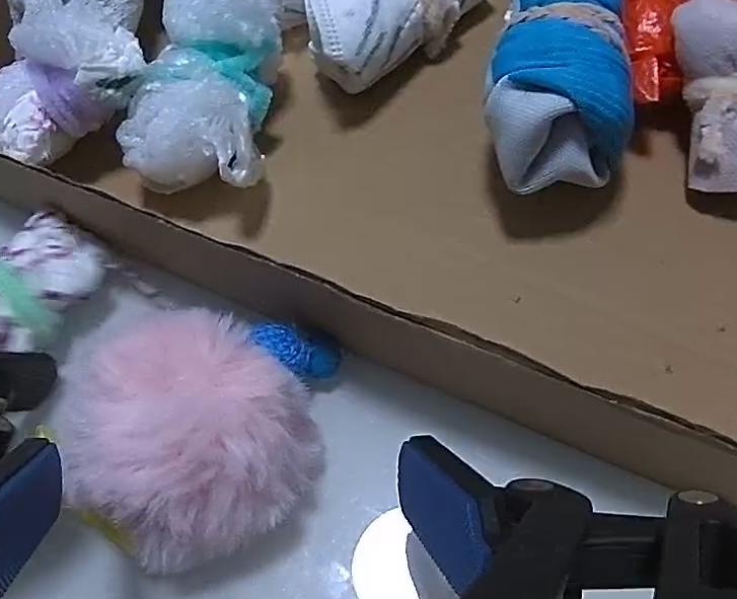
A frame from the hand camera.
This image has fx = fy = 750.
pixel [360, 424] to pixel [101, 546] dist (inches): 2.9
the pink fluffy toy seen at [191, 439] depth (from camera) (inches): 6.2
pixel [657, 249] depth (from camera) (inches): 8.3
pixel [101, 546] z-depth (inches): 7.0
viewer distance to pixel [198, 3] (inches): 8.4
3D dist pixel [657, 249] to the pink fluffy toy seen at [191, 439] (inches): 5.5
